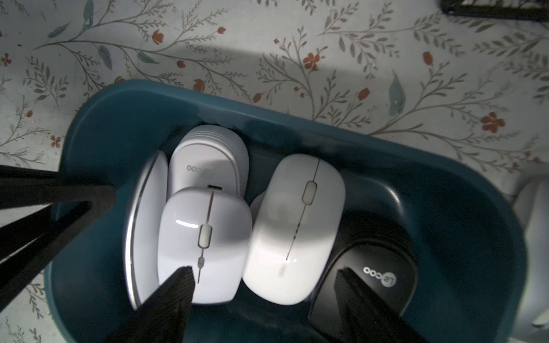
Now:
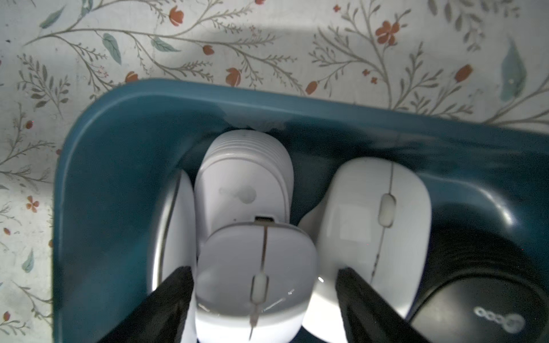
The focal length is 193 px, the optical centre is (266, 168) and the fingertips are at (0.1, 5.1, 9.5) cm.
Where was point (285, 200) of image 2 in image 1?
[237, 179]
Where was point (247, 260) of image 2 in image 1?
[196, 214]
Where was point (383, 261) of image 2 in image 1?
[302, 229]
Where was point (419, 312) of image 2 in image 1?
[331, 270]
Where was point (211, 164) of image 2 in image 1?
[183, 147]
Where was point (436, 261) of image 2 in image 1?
[344, 233]
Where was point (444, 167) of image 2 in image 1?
[356, 166]
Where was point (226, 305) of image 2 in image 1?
[179, 248]
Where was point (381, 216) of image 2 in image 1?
[304, 196]
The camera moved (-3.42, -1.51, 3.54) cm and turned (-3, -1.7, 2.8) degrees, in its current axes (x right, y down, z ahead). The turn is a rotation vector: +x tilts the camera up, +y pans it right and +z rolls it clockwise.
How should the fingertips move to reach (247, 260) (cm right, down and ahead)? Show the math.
In image 1: (196, 214)
Lens distortion: small
With the camera's turn undone = (196, 214) rotated by (3, 1.7, -2.8) degrees = (205, 206)
Parallax in y = 206 - 260 = -54 px
Pixels from centre = 206 - 168 = 38 px
Depth = (focal length * move down - pixels from centre * move ahead) / parallax = (193 * (-1.51) - 38 * 3.54) / (-54) = (-291.43 - 134.52) / (-54) = -425.95 / (-54) = 7.9 cm
Right of the camera ≈ -0.8 cm
Down from the camera ≈ 3.6 cm
From the fingertips = (right, down, depth) - fingertips = (-0.8, 3.6, 7.9) - (0.1, 5.1, 9.5) = (-0.9, -1.5, -1.6) cm
Would the fingertips close on that exact spot? no
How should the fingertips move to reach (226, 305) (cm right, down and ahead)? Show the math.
In image 1: (179, 248)
Lens distortion: small
With the camera's turn undone = (179, 248) rotated by (3, 1.7, -2.8) degrees = (191, 239)
Parallax in y = 239 - 305 = -66 px
Pixels from centre = 239 - 168 = 71 px
Depth = (focal length * move down - pixels from centre * move ahead) / parallax = (193 * (-1.51) - 71 * 3.54) / (-66) = (-291.43 - 251.34) / (-66) = -542.77 / (-66) = 8.2 cm
Right of the camera ≈ -1.7 cm
Down from the camera ≈ 5.5 cm
From the fingertips = (right, down, depth) - fingertips = (-1.7, 5.5, 8.2) - (0.1, 5.1, 9.5) = (-1.8, 0.4, -1.3) cm
Would the fingertips close on that exact spot? yes
